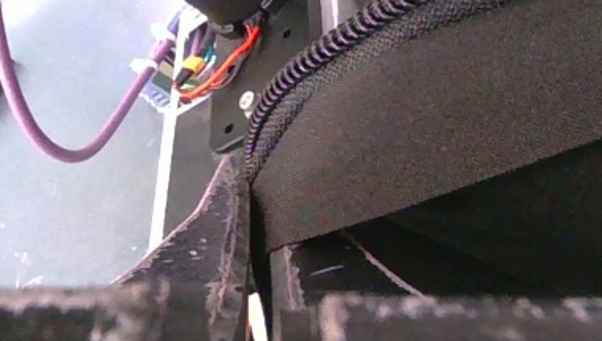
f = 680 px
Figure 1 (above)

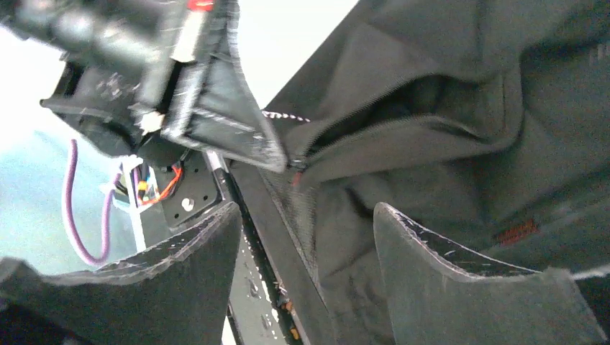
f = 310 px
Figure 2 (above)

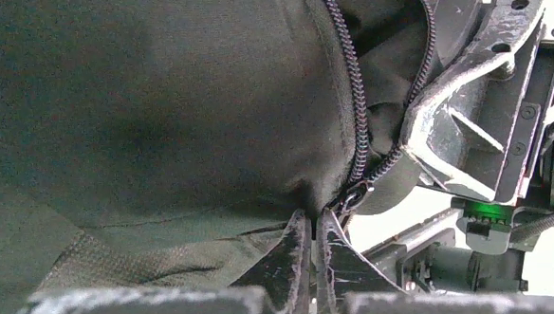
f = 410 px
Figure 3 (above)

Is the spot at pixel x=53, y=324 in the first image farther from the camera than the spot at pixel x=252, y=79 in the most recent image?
No.
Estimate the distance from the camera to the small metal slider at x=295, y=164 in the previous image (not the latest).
238 mm.
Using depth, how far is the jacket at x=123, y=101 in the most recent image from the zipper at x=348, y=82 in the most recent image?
75 mm.
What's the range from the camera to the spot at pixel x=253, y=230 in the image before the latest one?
334 mm.
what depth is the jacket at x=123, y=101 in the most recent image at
142 mm.
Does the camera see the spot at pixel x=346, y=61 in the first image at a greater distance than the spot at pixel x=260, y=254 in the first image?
Yes.
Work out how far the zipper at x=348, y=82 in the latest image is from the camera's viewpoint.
131 mm.
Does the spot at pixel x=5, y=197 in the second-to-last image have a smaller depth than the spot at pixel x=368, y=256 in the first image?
No.
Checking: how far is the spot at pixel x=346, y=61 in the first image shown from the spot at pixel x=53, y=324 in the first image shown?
89 mm.
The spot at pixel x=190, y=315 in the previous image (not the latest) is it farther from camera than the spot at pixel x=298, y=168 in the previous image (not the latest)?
No.
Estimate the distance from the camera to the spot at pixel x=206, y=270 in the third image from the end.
86 mm.
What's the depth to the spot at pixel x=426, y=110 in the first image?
110 mm.
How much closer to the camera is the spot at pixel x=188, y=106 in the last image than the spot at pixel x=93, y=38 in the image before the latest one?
44 mm.
